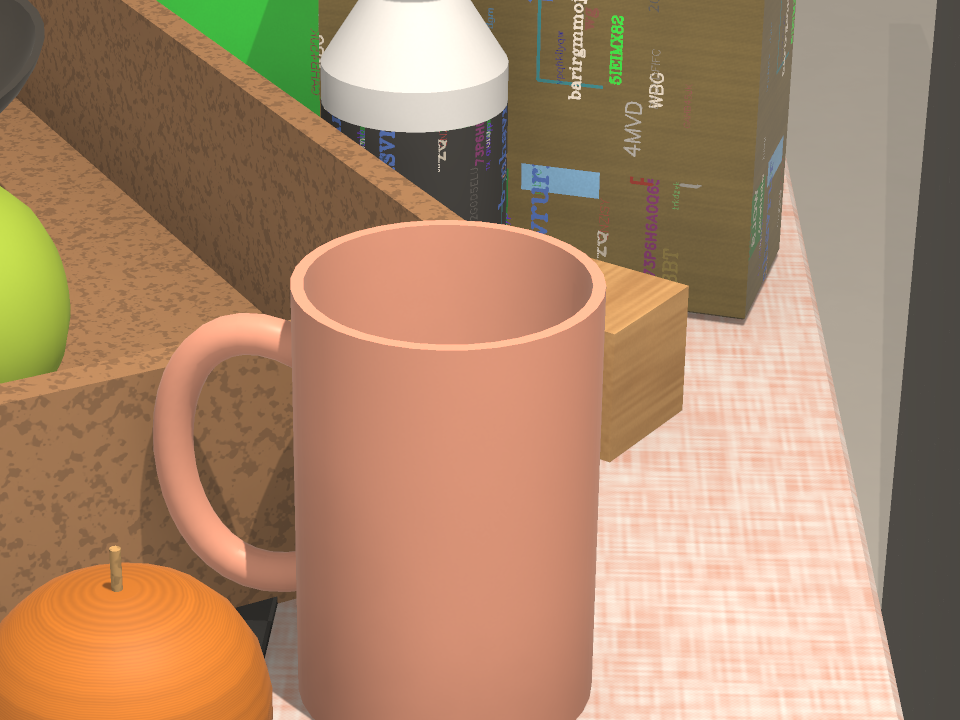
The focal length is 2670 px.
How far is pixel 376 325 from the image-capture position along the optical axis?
2.137 ft

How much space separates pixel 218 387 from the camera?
0.659 meters

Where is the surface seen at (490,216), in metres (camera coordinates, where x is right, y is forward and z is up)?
(0.003, 0.814, 0.044)

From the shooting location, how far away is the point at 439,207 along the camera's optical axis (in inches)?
29.17

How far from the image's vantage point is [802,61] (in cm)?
343.3

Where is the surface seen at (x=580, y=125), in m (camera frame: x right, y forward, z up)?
(0.031, 0.836, 0.073)

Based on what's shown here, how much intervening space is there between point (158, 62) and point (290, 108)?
0.295 ft

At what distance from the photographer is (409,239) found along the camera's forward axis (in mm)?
645

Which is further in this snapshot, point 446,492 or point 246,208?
point 246,208

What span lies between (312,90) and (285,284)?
0.594 feet

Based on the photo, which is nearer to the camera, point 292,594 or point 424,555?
point 424,555

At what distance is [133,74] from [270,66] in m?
0.098

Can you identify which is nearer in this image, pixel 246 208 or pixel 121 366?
pixel 121 366

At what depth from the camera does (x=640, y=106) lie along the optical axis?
82.8 cm

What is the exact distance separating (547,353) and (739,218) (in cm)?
25.5

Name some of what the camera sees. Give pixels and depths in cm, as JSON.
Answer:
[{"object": "mug", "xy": [423, 470], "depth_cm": 59.6}]

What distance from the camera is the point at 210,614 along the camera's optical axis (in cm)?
58.3

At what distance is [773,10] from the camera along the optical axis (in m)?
0.820
